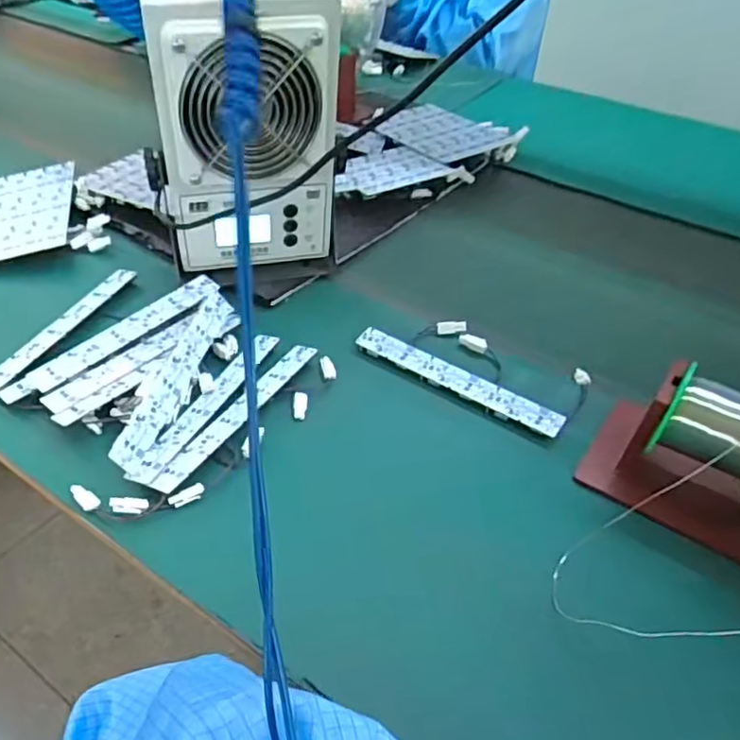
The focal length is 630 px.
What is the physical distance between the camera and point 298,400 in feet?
1.725

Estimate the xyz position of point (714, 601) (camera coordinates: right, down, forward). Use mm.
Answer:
(228, 155, 422)

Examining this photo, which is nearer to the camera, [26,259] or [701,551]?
[701,551]

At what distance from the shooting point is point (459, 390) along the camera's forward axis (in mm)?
549

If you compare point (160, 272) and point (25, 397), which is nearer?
point (25, 397)

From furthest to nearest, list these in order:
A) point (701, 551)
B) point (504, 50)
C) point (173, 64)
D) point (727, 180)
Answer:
point (504, 50)
point (727, 180)
point (173, 64)
point (701, 551)

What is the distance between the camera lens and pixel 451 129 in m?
0.930

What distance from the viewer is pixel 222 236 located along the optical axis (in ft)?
2.047

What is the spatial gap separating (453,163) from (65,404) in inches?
23.11

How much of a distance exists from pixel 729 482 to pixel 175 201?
0.497 m

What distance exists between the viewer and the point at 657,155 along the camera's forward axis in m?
1.082

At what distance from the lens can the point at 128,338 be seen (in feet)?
1.789

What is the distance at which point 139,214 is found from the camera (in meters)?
0.725

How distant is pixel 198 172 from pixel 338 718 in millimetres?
478

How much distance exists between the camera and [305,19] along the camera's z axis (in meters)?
0.509

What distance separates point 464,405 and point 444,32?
3.320 feet

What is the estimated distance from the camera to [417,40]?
4.290 feet

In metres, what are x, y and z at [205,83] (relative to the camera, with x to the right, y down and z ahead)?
(-0.131, -0.223, 0.509)

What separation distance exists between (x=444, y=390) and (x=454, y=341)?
0.225 feet

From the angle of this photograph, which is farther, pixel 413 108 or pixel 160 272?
pixel 413 108

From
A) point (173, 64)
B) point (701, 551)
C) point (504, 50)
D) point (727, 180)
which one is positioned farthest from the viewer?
point (504, 50)

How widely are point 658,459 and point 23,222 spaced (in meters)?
0.676

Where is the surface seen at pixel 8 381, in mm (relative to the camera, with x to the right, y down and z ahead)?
(-308, 10, 510)
